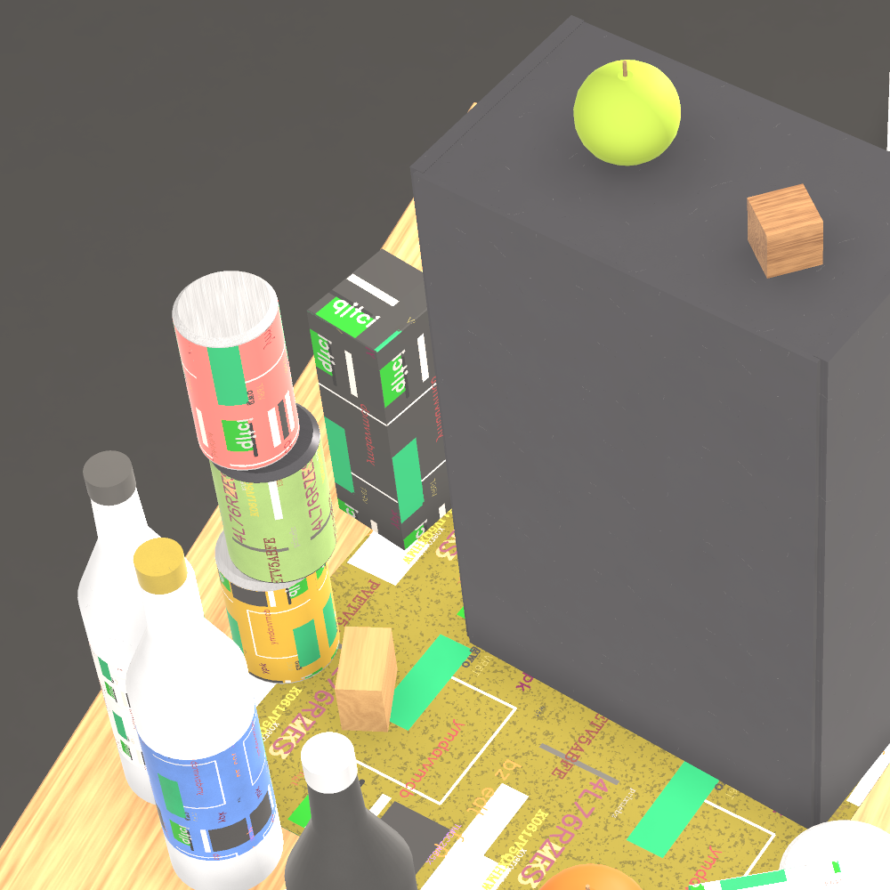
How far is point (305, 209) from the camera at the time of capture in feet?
12.254

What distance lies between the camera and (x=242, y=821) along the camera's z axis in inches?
76.63

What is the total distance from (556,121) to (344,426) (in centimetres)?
38.8

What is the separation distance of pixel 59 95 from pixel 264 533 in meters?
2.032

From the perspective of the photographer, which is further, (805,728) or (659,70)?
(805,728)

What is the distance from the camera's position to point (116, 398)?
3547 mm

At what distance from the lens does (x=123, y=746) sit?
6.619 feet

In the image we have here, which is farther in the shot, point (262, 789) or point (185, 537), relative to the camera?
point (185, 537)

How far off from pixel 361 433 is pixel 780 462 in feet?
1.467

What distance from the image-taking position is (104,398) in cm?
354.8

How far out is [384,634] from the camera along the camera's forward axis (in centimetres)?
207.4

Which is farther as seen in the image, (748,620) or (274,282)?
(274,282)

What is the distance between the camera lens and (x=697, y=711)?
6.518ft

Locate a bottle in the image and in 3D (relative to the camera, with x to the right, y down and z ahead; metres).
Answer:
[199,734], at (-0.151, 0.178, 1.869)

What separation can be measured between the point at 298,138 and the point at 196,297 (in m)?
1.961

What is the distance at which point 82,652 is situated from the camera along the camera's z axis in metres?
3.295

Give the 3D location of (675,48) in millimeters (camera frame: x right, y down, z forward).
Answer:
(293, -505, 3880)

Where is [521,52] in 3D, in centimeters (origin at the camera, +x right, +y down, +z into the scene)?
(9.9, -50.2, 389.8)
